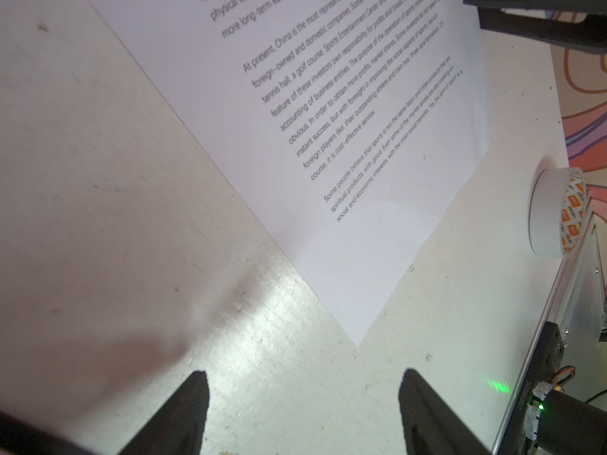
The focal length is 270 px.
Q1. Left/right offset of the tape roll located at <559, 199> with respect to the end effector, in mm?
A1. 259mm right

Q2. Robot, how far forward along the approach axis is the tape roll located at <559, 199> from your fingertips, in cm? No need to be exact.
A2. about 19cm

